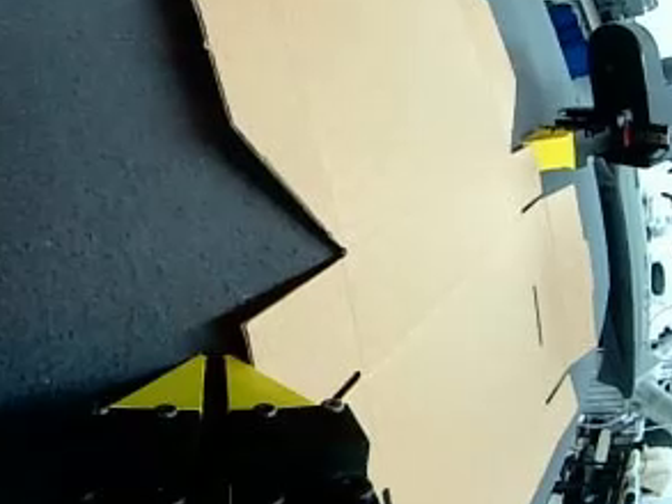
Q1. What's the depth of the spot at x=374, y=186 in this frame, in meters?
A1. 0.157

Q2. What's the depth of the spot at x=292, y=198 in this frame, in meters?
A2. 0.129

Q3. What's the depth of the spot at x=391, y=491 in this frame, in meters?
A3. 0.156

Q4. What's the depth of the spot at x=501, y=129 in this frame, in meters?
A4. 0.276

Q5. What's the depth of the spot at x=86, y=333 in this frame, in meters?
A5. 0.082

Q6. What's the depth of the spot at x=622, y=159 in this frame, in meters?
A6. 0.325

